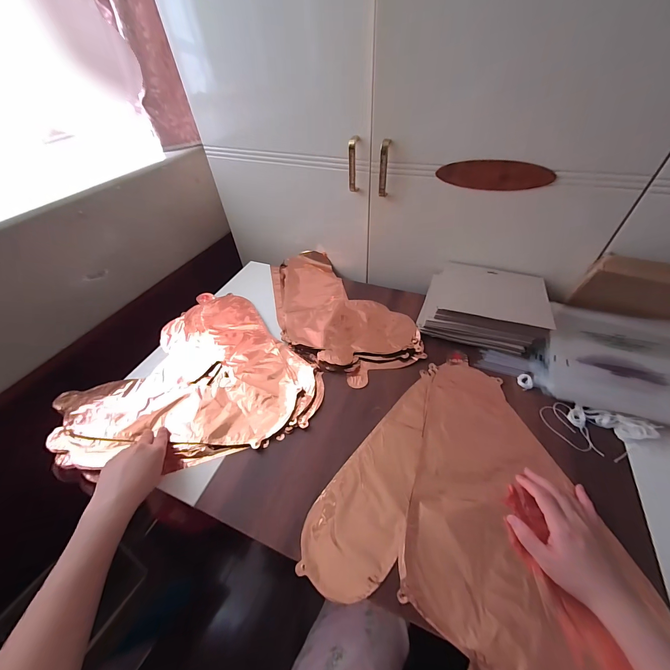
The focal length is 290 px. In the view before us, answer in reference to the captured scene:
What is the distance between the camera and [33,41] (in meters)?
1.106

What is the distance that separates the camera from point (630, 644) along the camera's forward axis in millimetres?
277

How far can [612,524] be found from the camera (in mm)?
376

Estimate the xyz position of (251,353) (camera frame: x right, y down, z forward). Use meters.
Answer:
(-0.170, 0.038, 0.589)

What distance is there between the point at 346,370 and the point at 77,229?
2.401 ft

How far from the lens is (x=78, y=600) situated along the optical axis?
11.47 inches

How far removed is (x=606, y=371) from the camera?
18.78 inches

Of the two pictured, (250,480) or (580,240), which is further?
(580,240)

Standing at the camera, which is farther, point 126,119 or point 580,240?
point 126,119

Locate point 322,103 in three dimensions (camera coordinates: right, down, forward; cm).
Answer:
(-6.8, -121.6, 151.4)

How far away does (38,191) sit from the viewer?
1.118 m

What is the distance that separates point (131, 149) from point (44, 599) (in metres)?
1.665

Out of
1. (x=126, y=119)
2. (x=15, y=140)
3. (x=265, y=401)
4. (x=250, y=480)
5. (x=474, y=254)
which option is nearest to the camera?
(x=250, y=480)

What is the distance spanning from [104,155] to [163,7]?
2.248ft

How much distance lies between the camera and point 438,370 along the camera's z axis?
545mm

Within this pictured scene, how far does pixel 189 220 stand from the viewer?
953mm

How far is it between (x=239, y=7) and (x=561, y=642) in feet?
7.150

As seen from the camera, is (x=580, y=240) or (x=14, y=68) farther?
(x=14, y=68)

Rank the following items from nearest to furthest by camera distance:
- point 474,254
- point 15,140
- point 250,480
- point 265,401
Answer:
point 250,480 → point 265,401 → point 474,254 → point 15,140

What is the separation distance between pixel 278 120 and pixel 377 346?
5.337 ft

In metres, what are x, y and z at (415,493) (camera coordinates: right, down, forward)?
(0.113, 0.222, 0.403)

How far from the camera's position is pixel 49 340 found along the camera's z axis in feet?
2.548

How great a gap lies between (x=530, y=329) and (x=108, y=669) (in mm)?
1358
